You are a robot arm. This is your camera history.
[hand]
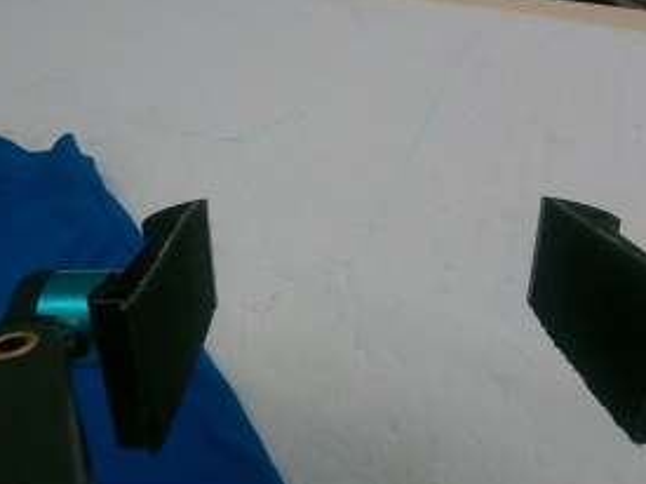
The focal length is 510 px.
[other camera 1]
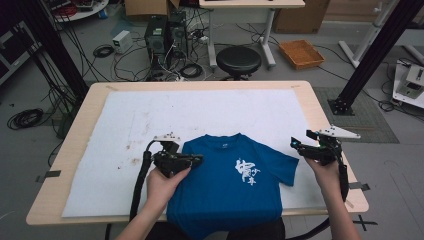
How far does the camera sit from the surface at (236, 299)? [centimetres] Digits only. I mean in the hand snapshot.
19.5
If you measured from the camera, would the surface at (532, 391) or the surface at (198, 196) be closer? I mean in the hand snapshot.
surface at (532, 391)
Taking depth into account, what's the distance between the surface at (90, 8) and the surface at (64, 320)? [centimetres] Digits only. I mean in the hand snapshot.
39.4
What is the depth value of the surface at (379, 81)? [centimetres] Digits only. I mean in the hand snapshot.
29.6
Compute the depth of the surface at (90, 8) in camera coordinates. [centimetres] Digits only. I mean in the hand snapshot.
39.0
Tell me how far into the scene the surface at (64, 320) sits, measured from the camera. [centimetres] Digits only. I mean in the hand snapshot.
7.6
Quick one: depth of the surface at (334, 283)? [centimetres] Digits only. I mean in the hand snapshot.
19.8
